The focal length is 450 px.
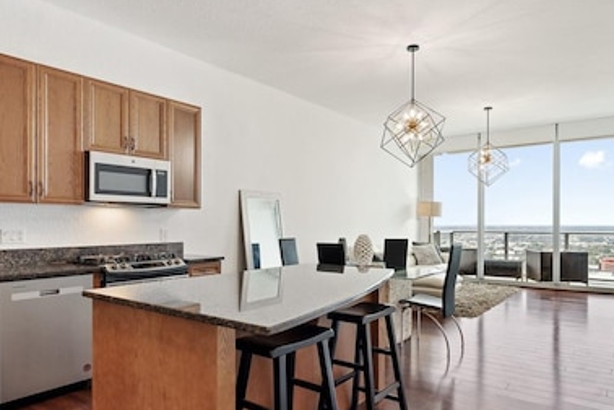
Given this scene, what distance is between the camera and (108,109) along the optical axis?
148 inches

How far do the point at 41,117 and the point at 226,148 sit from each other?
2017 millimetres

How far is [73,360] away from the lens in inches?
124

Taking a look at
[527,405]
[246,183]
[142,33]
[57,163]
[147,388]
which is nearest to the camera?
[147,388]

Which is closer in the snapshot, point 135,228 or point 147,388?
point 147,388

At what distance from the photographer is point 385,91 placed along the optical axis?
19.3ft

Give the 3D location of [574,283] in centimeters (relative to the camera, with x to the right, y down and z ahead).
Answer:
(450, 134, 745)

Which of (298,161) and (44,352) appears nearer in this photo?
(44,352)

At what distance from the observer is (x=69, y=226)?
3679 millimetres

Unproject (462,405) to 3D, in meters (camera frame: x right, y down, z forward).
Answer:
(1.00, 1.30, 2.83)

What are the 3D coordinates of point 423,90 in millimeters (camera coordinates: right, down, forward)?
(1490, -1457, 5791)

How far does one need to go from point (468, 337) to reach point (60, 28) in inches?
180

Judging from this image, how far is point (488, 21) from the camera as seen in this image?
378 cm

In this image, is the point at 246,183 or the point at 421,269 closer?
the point at 421,269

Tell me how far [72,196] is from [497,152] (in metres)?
7.17

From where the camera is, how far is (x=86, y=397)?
121 inches

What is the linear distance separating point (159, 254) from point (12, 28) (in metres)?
2.08

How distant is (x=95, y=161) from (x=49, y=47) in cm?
94

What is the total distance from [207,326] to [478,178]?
7.34 metres

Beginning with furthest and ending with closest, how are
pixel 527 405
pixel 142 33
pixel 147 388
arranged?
pixel 142 33 > pixel 527 405 > pixel 147 388

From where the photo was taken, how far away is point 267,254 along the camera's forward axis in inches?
213

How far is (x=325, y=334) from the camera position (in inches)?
78.8

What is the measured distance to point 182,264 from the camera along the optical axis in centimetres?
387
